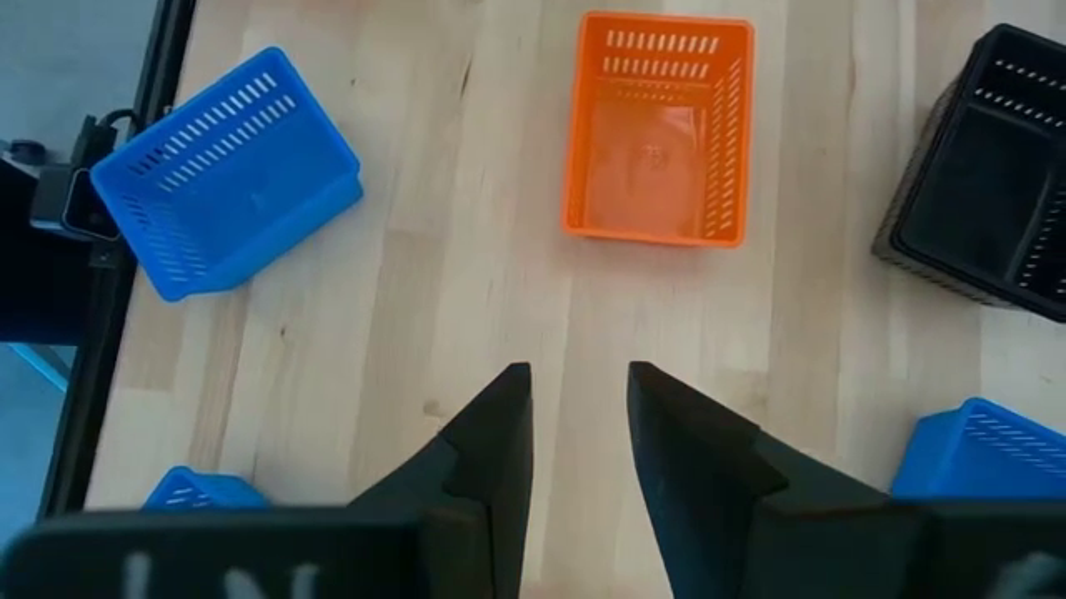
Would you mind estimating how wide the blue basket at (235, 177) is?
A. 6 inches B. 12 inches C. 24 inches
A. 6 inches
What's the camera depth reading for the black basket at (971, 232)?
A. 31 inches B. 14 inches
B. 14 inches
Next, the distance between the blue basket at (235, 177) and the black basket at (971, 232).
A. 100 inches B. 21 inches C. 46 inches D. 219 inches
B. 21 inches
